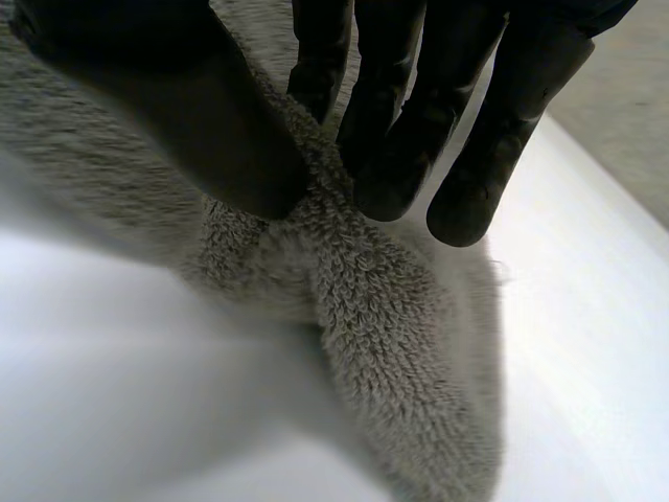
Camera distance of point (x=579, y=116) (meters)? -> ~0.710 meters
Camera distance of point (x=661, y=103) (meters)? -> ~0.616 meters
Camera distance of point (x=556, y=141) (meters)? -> ~0.638 meters
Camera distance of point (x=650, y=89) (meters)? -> ~0.627 meters
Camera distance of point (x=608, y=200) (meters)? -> ~0.560 meters
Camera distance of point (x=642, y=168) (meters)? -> ~0.632 meters
